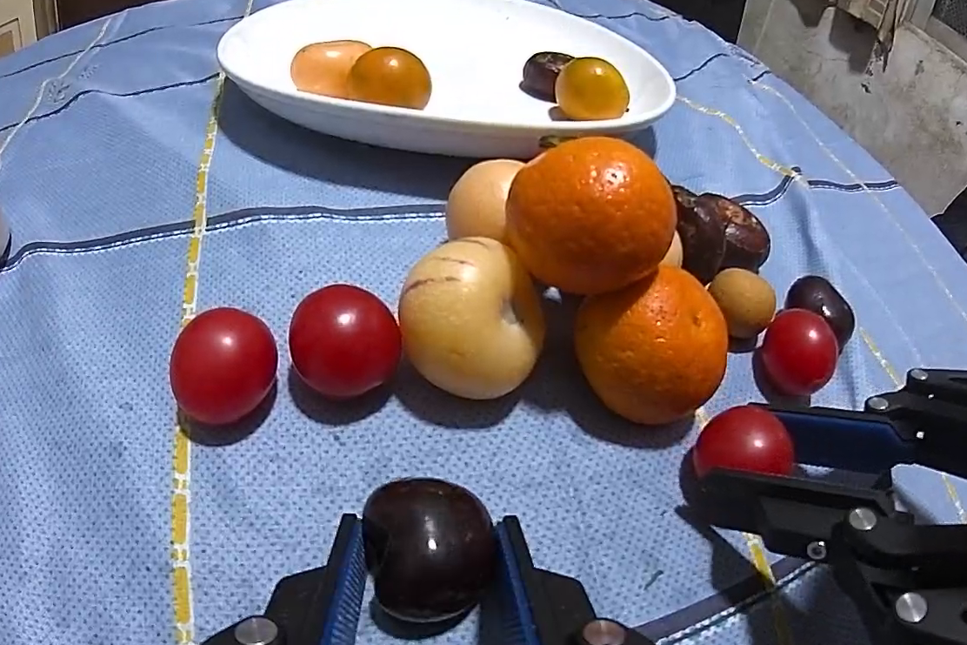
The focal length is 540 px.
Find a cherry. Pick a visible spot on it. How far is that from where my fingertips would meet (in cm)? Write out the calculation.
Where the fingertips would meet: at (425, 541), depth ≈ 13.1 cm
Cherry: at (430, 548), depth ≈ 10.5 cm
Forward = object depth - fingertip depth = 10.5 - 13.1 = -2.6 cm
Right of the fingertips ≈ 0.1 cm
Down from the fingertips ≈ -0.5 cm
Distance = √(forward² + right² + down²) = √((-2.6)² + 0.1² + (-0.5)²) = 2.6 cm
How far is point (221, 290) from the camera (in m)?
0.17
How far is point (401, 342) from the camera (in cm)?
14.2
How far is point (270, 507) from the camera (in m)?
0.13
